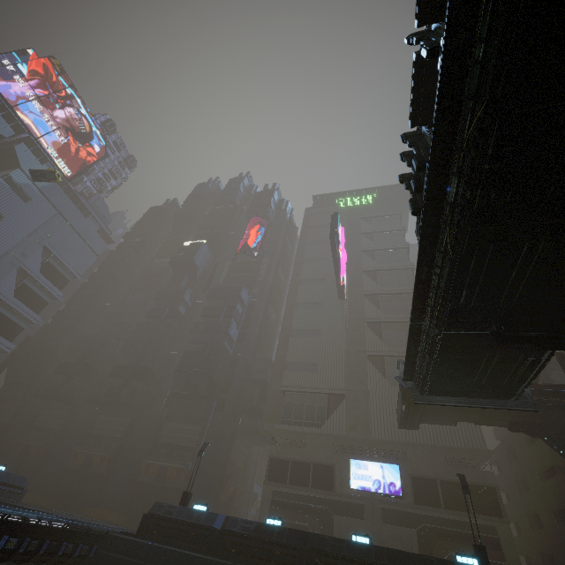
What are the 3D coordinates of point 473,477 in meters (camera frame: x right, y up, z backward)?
(19.51, -19.88, -28.84)

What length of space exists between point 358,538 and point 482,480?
18.8 m

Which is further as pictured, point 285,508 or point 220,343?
point 220,343

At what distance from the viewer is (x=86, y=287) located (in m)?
64.9

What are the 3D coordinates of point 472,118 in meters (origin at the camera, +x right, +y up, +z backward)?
(4.32, 3.72, -6.41)

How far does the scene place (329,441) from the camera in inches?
1346

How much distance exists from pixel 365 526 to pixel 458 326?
2833cm

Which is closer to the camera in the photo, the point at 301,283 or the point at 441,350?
the point at 441,350

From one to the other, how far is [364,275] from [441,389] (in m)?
39.0

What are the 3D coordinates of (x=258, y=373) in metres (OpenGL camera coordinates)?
(-4.00, -15.05, -46.53)

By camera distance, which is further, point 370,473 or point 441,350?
point 370,473

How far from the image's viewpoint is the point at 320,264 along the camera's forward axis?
188 ft

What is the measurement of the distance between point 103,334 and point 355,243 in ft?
179

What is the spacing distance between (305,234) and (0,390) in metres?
69.6

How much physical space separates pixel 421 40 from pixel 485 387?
14.6 meters

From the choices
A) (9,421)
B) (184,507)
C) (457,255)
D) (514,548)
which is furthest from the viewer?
(9,421)

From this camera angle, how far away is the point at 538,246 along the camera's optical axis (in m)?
8.00

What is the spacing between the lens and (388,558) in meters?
16.3

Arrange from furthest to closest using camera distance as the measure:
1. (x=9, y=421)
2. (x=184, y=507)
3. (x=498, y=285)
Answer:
(x=9, y=421) > (x=184, y=507) > (x=498, y=285)

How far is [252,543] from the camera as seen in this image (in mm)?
17984

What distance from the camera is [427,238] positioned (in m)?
9.29

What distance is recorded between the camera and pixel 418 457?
3109cm

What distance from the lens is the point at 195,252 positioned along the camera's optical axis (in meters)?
60.2
